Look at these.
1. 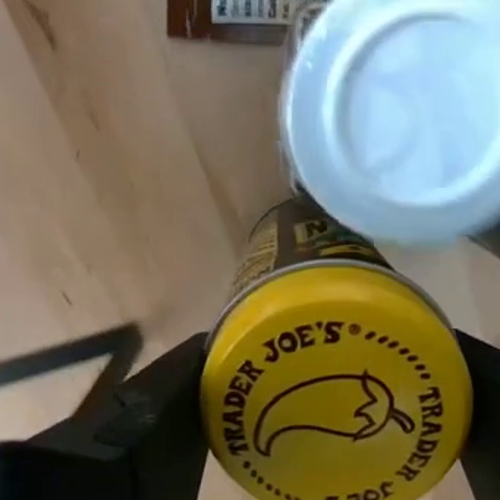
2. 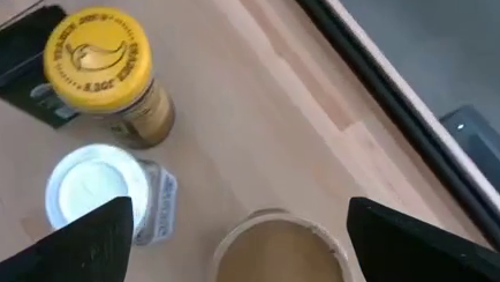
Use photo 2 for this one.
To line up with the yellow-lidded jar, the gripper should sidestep left.
